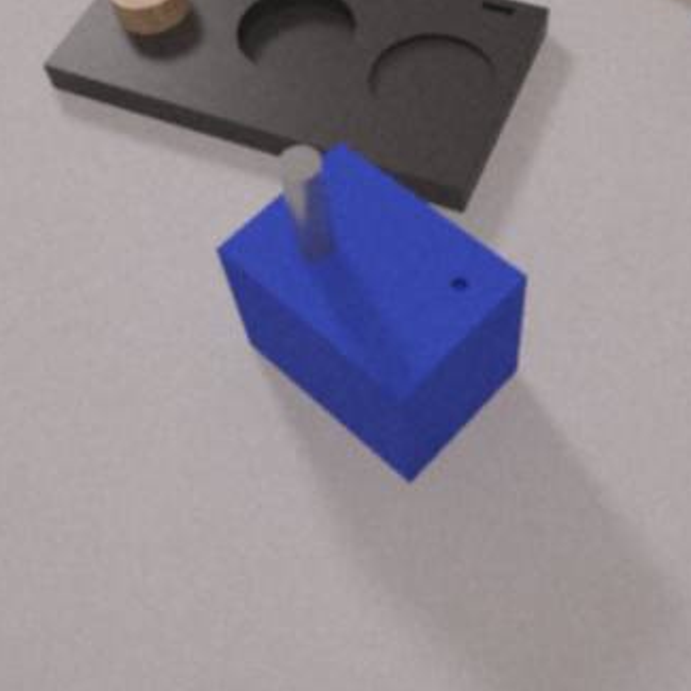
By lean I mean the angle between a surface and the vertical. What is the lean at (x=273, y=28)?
89°.
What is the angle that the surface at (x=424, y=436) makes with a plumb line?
0°.
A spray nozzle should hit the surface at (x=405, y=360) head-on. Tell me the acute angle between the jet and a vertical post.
0°.
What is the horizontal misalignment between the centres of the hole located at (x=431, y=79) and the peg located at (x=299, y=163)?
5 inches.
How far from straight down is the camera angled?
28°.
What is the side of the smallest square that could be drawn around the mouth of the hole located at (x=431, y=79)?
2 inches.
